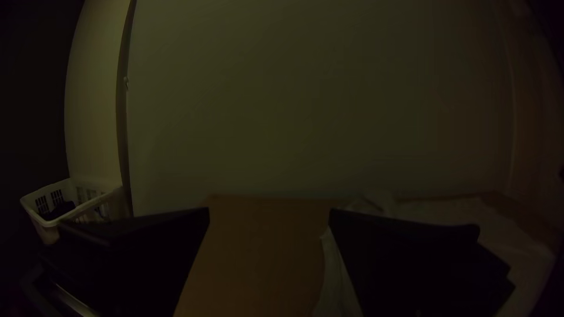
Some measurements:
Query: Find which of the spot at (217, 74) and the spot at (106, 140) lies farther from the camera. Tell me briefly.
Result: Looks like the spot at (106, 140).
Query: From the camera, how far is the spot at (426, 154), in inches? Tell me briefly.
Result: 21.0 inches, roughly.
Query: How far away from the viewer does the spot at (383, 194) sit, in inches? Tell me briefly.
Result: I'd estimate 22.4 inches.
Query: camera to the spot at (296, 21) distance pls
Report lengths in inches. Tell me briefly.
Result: 19.8 inches, roughly.
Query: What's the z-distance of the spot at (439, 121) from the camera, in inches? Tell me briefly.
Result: About 19.9 inches from the camera.
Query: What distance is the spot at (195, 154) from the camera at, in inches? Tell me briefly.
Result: Depth: 24.0 inches.
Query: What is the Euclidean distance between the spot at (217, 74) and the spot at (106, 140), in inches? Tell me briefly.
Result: They're about 22.5 inches apart.
